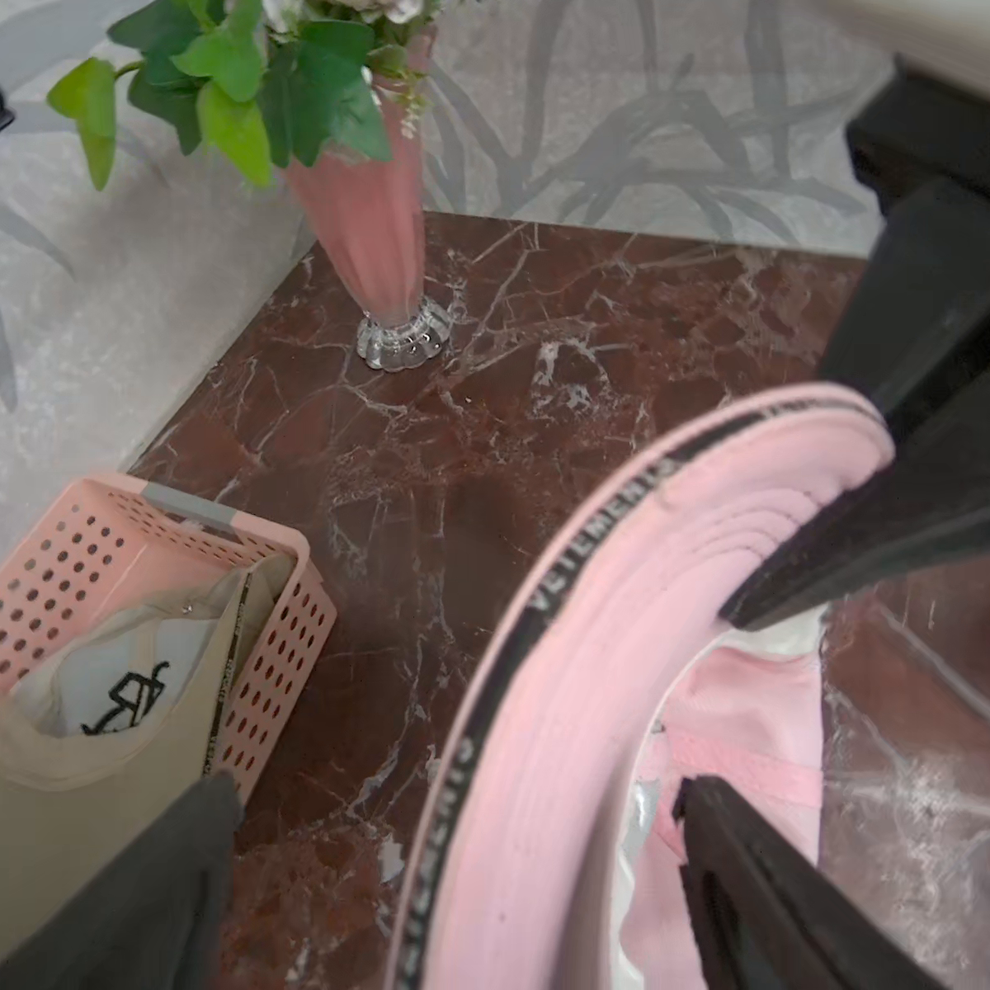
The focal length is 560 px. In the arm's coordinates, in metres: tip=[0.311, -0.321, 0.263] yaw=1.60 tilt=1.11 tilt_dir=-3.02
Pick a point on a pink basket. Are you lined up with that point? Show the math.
Pink basket: at (124, 541)
Where the gripper would land if lowered vertically: (540, 888)
Gap right in the image ≈ -0.308 m
Gap up in the image ≈ 0.216 m
Image right, in the arm's axes = (cos(yaw), sin(yaw)) = (cos(1.60), sin(1.60)) = (-0.029, 1.000)
Image up, in the arm's axes = (-sin(yaw), cos(yaw)) = (-1.000, -0.029)
Move = gap right · image right + gap up · image up = -0.308 · (-0.029, 1.000) + 0.216 · (-1.000, -0.029) = (-0.207, -0.314) m
New position = tip + move = (0.311, -0.321) + (-0.207, -0.314) = (0.104, -0.635) m
Length of the move = √((-0.207)² + (-0.314)²) = 0.376 m
Lined up (within 0.02 m)? 0.376 ≥ 0.02, so no
